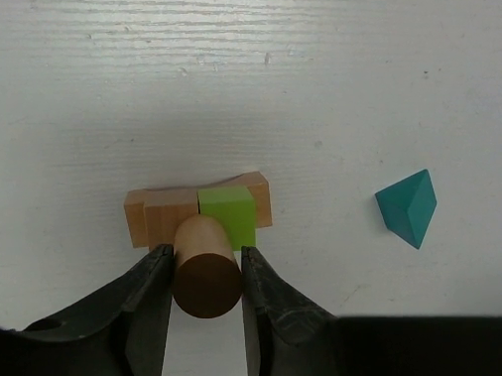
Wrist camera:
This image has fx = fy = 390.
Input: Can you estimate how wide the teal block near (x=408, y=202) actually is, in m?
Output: 0.032 m.
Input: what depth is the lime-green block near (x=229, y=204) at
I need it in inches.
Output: 6.9 in.
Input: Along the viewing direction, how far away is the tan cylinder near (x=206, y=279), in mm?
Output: 131 mm.
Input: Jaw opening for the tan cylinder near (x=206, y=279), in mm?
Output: 20 mm.
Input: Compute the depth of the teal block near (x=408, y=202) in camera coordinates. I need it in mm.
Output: 211 mm.
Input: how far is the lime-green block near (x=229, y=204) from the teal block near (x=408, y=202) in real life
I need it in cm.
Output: 10.4 cm.
